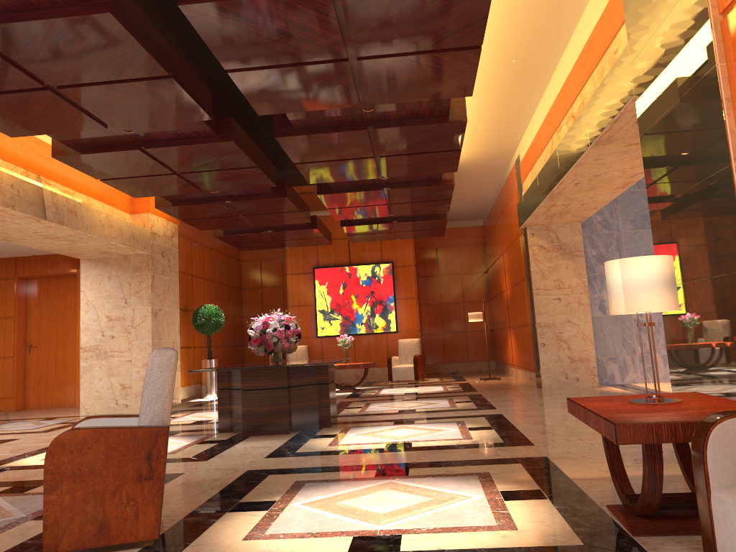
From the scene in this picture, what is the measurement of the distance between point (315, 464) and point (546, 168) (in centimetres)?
525

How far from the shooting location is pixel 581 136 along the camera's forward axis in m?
6.64

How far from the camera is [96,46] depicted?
15.9 feet

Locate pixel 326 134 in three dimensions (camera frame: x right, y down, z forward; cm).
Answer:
(-47, -131, 718)

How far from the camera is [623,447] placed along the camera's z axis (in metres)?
4.96

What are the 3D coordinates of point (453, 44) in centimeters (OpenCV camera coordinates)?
(70, -168, 518)

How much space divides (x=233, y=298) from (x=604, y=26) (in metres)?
13.3

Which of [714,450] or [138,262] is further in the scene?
[138,262]

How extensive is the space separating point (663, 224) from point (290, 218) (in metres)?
8.00

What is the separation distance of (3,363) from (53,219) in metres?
5.94

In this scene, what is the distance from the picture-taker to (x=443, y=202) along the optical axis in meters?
11.2

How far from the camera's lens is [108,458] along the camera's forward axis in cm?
309

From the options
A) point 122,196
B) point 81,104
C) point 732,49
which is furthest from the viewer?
point 122,196

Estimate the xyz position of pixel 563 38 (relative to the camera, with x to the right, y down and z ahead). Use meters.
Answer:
(2.20, -2.39, 7.17)

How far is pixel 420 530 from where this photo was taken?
3124 mm

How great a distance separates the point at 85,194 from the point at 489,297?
35.4 ft

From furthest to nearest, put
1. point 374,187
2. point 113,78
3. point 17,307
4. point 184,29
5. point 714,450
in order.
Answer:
1. point 17,307
2. point 374,187
3. point 184,29
4. point 113,78
5. point 714,450

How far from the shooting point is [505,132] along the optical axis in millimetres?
10377

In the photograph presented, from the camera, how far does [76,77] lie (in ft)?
17.6

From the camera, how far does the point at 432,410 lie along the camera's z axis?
27.3ft

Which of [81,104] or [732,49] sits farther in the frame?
[81,104]

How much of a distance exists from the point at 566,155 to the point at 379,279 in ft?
28.6

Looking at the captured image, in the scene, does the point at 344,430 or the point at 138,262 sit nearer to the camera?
the point at 344,430
